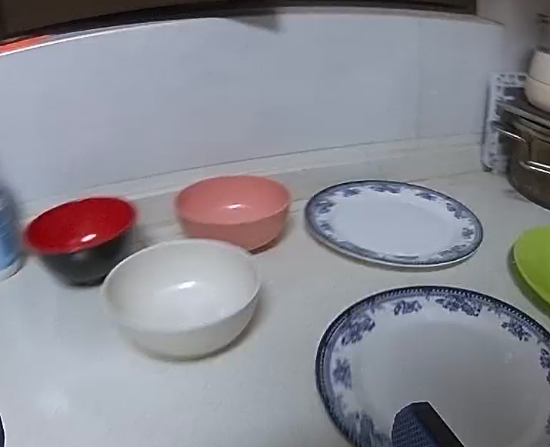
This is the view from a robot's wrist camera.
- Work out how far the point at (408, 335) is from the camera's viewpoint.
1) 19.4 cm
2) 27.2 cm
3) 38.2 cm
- 3
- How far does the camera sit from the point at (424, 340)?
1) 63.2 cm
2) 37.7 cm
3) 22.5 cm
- 2
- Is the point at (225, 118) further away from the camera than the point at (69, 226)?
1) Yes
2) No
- 1
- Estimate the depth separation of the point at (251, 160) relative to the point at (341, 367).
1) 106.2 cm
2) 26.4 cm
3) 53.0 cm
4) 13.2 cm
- 2
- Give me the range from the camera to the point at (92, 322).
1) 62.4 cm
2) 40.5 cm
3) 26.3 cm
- 2
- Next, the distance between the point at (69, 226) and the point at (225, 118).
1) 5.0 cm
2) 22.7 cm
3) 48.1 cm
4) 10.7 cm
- 2
